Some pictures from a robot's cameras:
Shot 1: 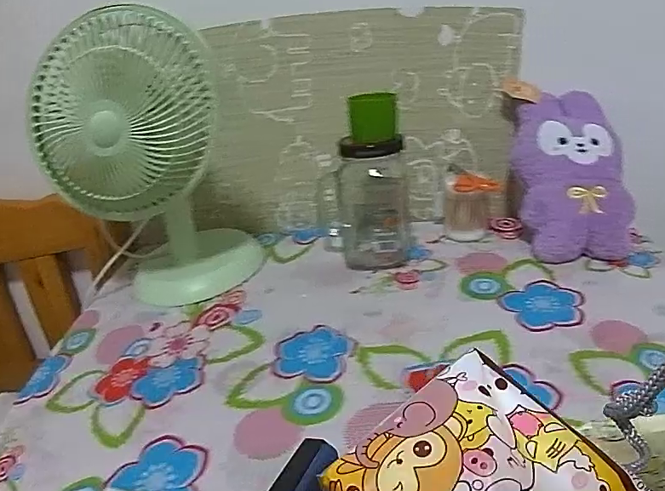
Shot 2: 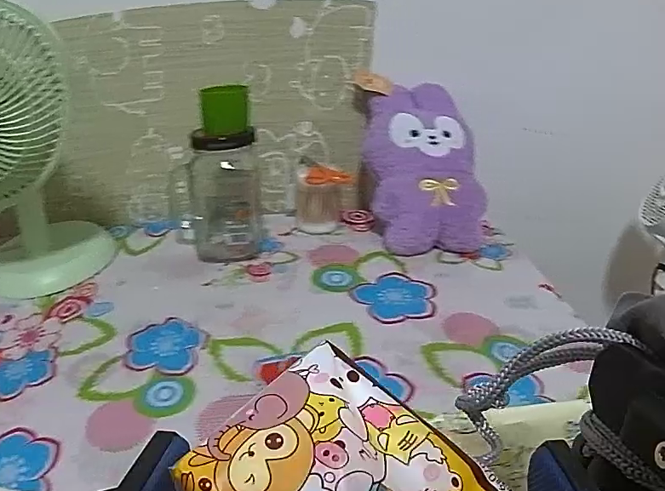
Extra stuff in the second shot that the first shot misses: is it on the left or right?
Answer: right
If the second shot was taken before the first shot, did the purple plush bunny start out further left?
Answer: yes
